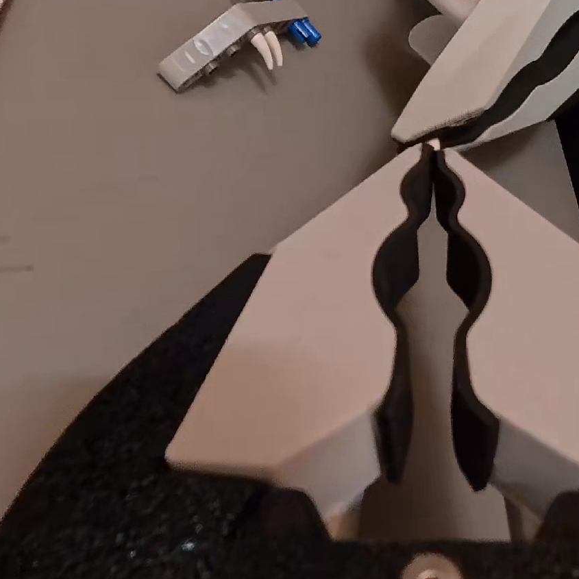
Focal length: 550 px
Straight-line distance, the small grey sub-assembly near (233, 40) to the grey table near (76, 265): 7.7cm.
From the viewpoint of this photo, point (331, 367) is 7.9cm away.
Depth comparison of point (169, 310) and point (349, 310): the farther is point (169, 310).
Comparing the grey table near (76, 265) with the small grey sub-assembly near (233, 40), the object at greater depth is the small grey sub-assembly.
